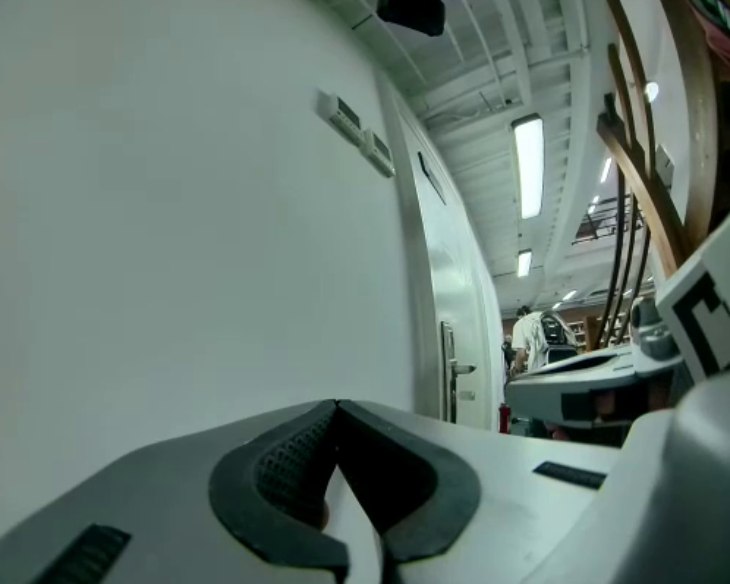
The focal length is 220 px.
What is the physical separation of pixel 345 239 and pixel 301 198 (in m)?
0.08

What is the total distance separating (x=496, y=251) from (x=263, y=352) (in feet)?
11.19

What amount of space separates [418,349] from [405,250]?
205 mm

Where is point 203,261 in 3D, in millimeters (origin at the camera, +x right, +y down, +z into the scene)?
(-118, -23, 136)

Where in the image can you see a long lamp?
[526, 163]

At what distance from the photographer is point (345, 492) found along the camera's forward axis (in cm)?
19.7

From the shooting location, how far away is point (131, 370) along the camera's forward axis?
0.08 metres

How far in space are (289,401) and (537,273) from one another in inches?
164.27

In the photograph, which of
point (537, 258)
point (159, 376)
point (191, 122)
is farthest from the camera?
point (537, 258)

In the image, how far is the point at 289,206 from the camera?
21.7cm

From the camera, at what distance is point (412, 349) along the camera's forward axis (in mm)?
404

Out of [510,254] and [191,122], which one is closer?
[191,122]

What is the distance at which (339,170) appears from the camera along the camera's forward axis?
312 mm

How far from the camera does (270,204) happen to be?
0.645ft

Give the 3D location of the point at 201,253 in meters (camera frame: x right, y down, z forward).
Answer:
(-0.120, -0.030, 0.136)

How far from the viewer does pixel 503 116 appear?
4.142ft

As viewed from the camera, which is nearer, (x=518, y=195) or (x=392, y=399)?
(x=392, y=399)

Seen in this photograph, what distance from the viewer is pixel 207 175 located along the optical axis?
0.475 ft
